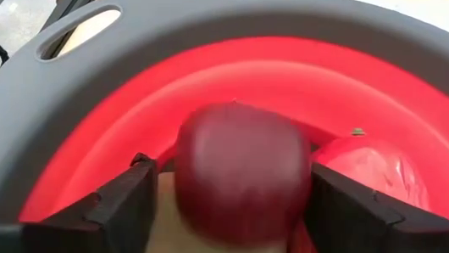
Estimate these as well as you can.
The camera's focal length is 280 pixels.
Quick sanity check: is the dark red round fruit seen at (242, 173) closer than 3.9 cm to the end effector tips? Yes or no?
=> Yes.
